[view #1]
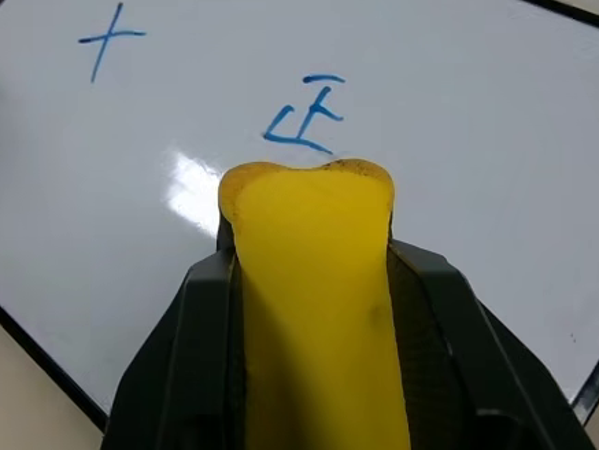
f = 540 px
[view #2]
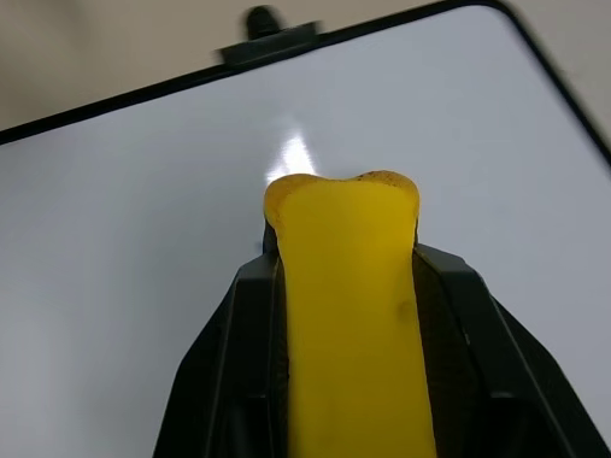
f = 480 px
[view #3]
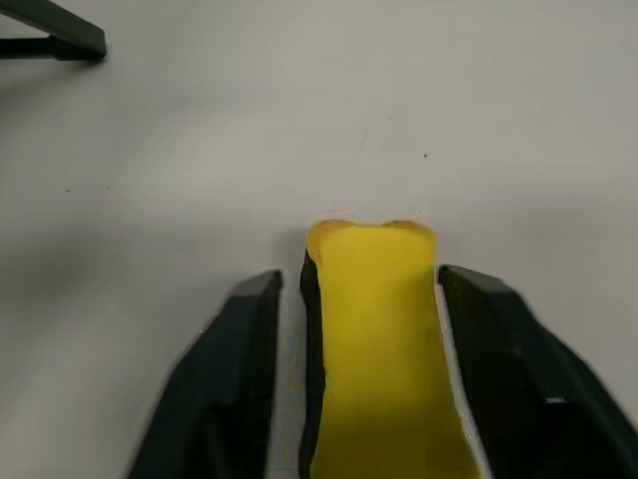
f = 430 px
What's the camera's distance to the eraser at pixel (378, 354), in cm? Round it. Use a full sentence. Measured from the camera, the eraser at pixel (378, 354) is 9 centimetres away.
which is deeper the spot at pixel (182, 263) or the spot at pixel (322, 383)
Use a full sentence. Given the spot at pixel (182, 263) and the spot at pixel (322, 383), the farther one from the lens is the spot at pixel (182, 263).
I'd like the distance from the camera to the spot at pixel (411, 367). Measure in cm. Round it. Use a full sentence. Relative to the camera, the spot at pixel (411, 367) sits at a depth of 9 centimetres.
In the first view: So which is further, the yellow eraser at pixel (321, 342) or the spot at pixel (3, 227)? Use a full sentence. Of the yellow eraser at pixel (321, 342) and the spot at pixel (3, 227), the one farther from the camera is the spot at pixel (3, 227).
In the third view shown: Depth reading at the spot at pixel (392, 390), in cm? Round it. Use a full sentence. The range from the camera to the spot at pixel (392, 390) is 9 centimetres.
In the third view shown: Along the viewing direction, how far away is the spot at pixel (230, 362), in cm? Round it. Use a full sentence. Measured from the camera, the spot at pixel (230, 362) is 7 centimetres away.
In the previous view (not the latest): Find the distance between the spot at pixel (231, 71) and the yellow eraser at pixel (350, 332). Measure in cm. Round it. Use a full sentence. The spot at pixel (231, 71) and the yellow eraser at pixel (350, 332) are 9 centimetres apart.
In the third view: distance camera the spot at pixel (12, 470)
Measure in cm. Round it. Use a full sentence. Looking through the camera, the spot at pixel (12, 470) is about 9 centimetres away.
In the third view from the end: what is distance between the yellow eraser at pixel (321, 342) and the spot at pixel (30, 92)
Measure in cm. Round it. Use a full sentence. Going straight from the yellow eraser at pixel (321, 342) to the spot at pixel (30, 92) covers 19 centimetres.
